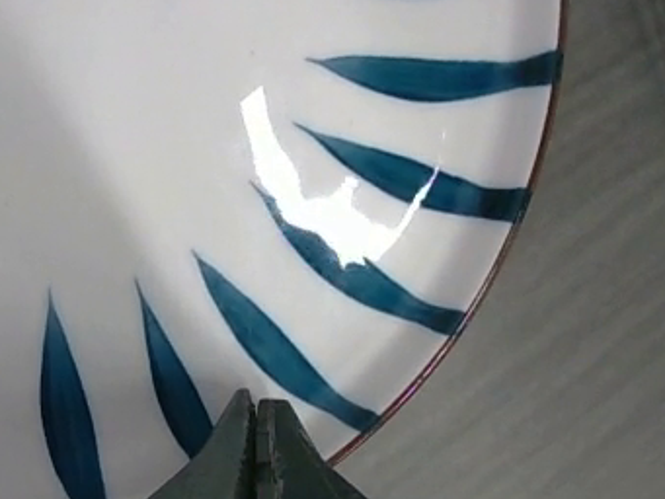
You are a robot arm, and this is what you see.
Distance of the surface at x=428, y=340 from camera < 0.34 metres? Yes or no?
yes

Please tell me the depth of the surface at x=160, y=147 as seen from the camera. In m, please.
0.141

How long would a straight line from the surface at x=236, y=137 to the surface at x=176, y=455 be? In m, please.
0.062

Distance, the surface at x=49, y=78 to the surface at x=192, y=178? In m, please.
0.030

Tell me how far into the scene the surface at x=176, y=455 sits, measured from the camera. In m, please.
0.145

